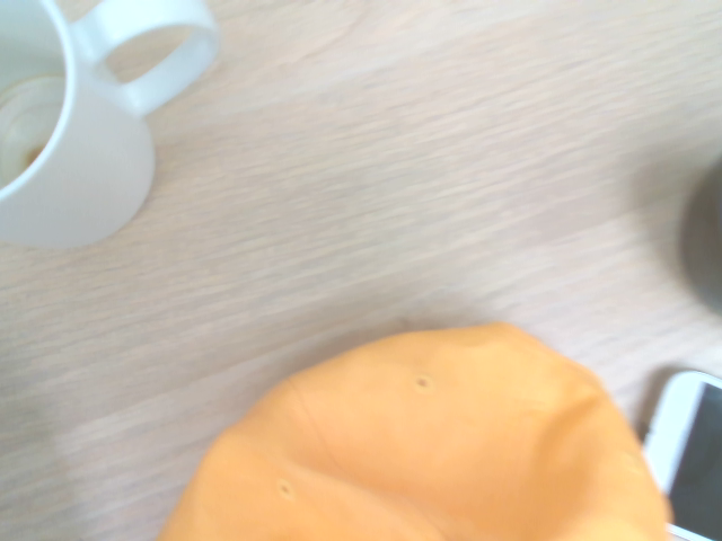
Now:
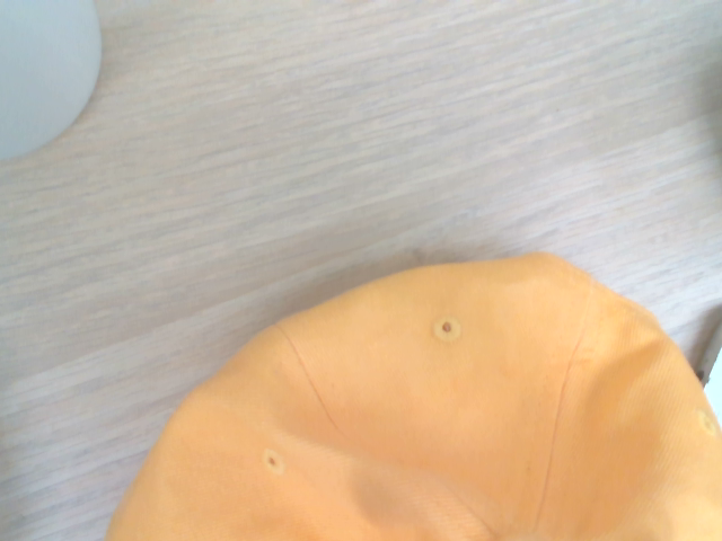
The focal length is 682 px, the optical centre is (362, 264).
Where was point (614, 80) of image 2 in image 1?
[561, 182]
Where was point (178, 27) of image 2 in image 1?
[215, 146]
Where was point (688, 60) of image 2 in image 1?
[622, 165]
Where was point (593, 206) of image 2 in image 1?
[548, 283]
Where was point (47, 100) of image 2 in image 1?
[116, 206]
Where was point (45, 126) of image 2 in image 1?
[112, 224]
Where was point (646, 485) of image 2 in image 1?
[569, 502]
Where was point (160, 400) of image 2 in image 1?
[193, 442]
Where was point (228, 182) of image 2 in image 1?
[251, 264]
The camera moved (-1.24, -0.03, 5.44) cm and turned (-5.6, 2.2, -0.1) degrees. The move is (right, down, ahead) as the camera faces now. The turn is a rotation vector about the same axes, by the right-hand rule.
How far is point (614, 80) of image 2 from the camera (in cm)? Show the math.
Match in image 1: (561, 182)
Lens distortion: small
Without the rotation = (561, 182) rotated by (5.6, -2.2, 0.1) degrees = (536, 115)
Shift in x = 536 − 614 = -78 px
Pixels from centre = 536 − 362 = 174 px
Depth = (focal length × move right − pixels from centre × move ahead) ÷ shift = (682 × (-1.24) − 174 × 5.44) ÷ (-78) = (-845.68 − 946.56) ÷ (-78) = -1792.24 ÷ (-78) = 23.0 cm
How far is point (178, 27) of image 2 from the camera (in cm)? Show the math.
Match in image 1: (215, 146)
Lens distortion: small
Without the rotation = (215, 146) rotated by (5.6, -2.2, 0.1) degrees = (184, 74)
Shift in y = 74 − 27 = 47 px
Pixels from centre = 74 − 264 = -190 px
Depth = (focal length × move down − pixels from centre × move ahead) ÷ shift = (682 × (-0.03) − (-190) × 5.44) ÷ 47 = (-20.46 − (-1033.6)) ÷ 47 = 1013.14 ÷ 47 = 21.6 cm
